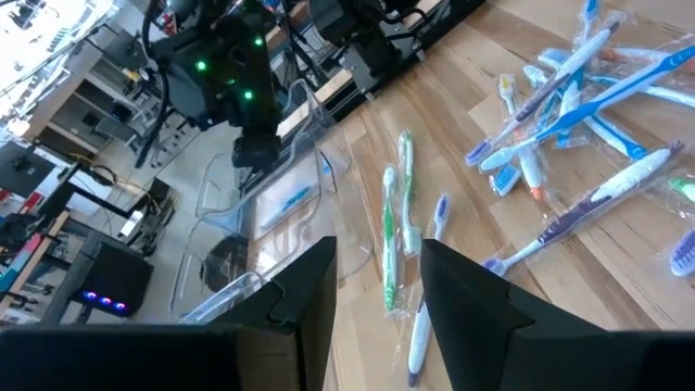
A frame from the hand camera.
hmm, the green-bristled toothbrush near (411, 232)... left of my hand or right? Right
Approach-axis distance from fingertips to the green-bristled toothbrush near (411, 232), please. 246 mm
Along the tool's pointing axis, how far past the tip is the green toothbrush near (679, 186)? 128 mm
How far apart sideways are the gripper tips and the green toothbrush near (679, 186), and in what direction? 212 mm right
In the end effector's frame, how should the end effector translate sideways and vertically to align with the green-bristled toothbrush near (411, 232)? 54 mm right; 108 mm down
